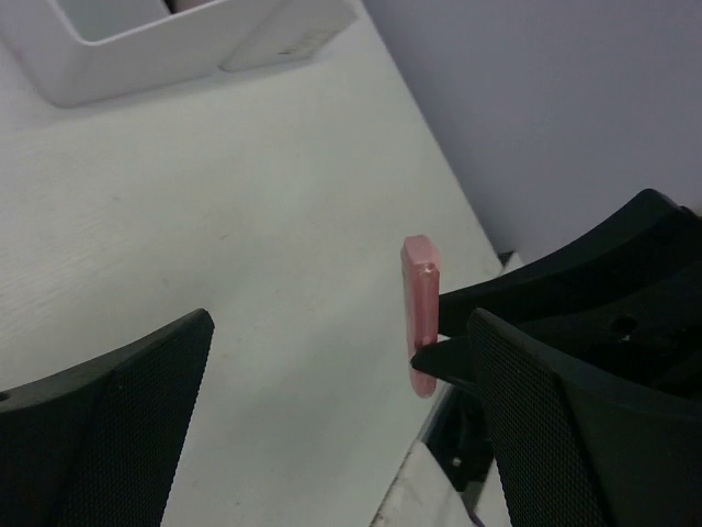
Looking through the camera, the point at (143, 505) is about 10 cm away.
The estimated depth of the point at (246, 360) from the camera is 33 cm.
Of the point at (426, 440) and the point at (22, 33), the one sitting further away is the point at (426, 440).
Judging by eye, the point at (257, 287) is 35 cm from the camera.
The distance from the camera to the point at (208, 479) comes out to 28 cm.
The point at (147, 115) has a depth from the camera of 32 cm.
